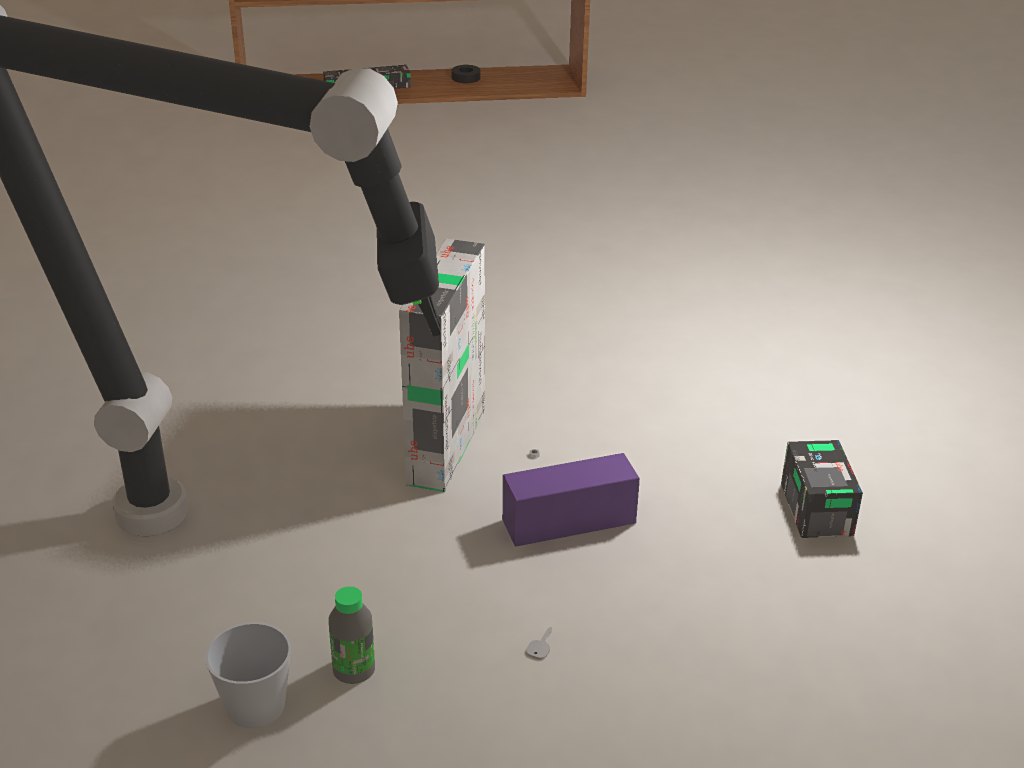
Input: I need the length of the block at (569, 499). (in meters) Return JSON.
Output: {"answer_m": 0.18}
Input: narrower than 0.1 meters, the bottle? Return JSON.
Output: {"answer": true}
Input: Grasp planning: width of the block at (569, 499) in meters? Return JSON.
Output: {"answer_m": 0.09}
